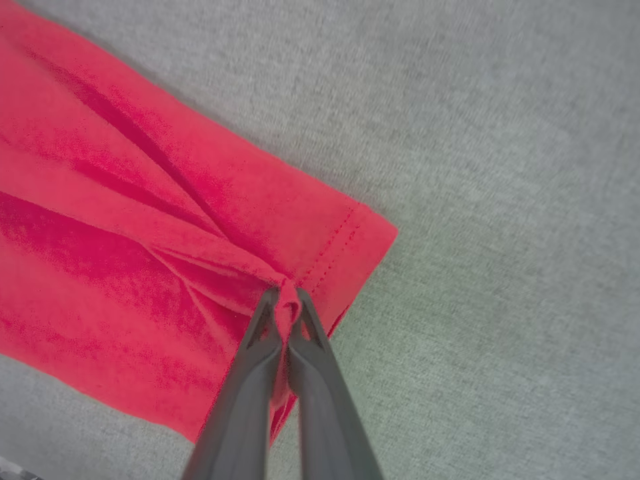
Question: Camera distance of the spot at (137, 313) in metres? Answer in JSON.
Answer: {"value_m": 0.129}

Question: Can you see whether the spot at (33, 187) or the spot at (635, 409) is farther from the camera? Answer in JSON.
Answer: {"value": "spot at (635, 409)"}

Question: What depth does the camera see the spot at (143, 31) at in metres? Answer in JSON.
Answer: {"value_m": 0.124}

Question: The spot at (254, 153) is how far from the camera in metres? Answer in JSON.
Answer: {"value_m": 0.124}

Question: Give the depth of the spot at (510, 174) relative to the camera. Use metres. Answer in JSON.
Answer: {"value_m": 0.138}

